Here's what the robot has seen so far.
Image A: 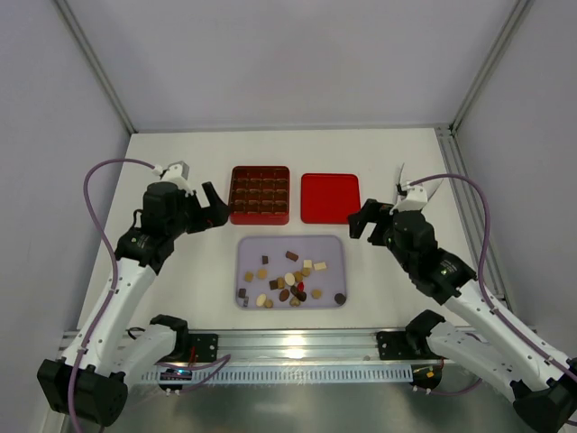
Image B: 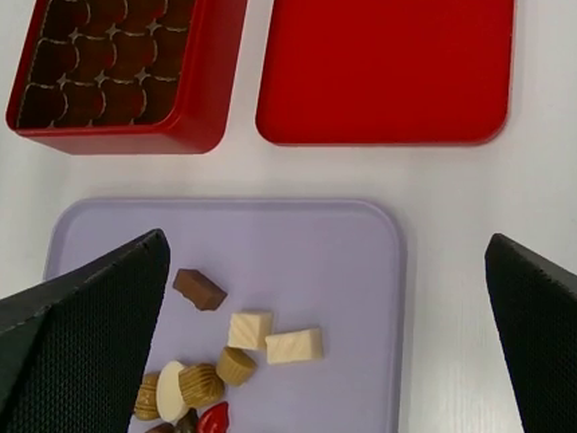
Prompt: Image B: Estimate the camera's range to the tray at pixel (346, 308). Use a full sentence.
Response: The distance from the camera to the tray at pixel (346, 308) is 34.9 centimetres.

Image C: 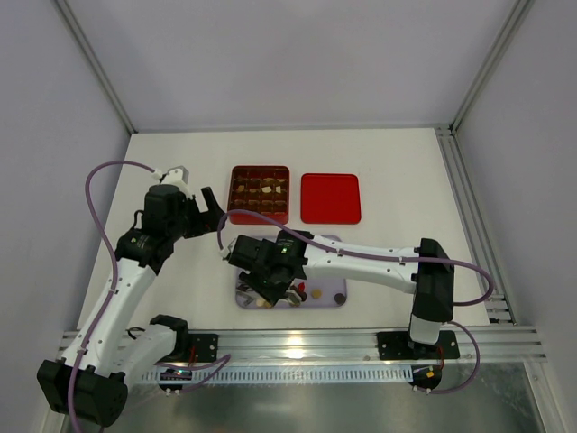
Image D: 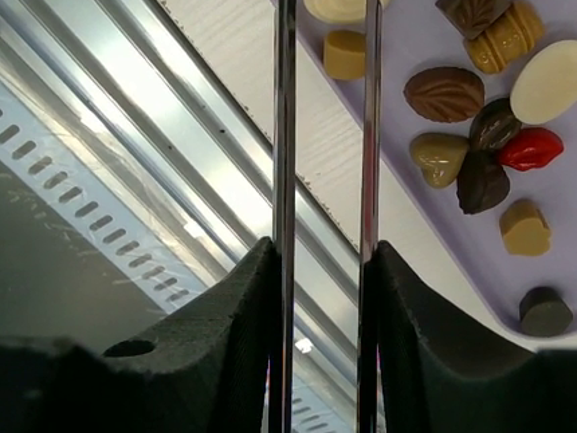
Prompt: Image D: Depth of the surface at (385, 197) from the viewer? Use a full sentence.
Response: The photo places the surface at (385, 197) at a depth of 27.8 centimetres.

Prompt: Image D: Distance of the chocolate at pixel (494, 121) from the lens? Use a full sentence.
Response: Along the camera's viewing axis, the chocolate at pixel (494, 121) is 23.2 centimetres out.

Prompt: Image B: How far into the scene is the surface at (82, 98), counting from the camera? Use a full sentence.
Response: The surface at (82, 98) lies at roughly 45.8 centimetres from the camera.

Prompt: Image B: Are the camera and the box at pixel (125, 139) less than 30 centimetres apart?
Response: no

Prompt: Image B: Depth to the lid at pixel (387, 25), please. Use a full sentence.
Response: The estimated depth of the lid at pixel (387, 25) from the camera is 37.9 centimetres.

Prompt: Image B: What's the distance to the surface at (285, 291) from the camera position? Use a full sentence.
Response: The camera is separated from the surface at (285, 291) by 37.1 centimetres.

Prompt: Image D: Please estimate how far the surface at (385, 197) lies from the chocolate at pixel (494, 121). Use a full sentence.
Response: The chocolate at pixel (494, 121) lies at a distance from the surface at (385, 197) of about 7.1 centimetres.

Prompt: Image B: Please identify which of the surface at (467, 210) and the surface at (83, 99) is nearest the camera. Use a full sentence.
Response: Comparing the surface at (467, 210) with the surface at (83, 99), the nearer to the camera is the surface at (467, 210).

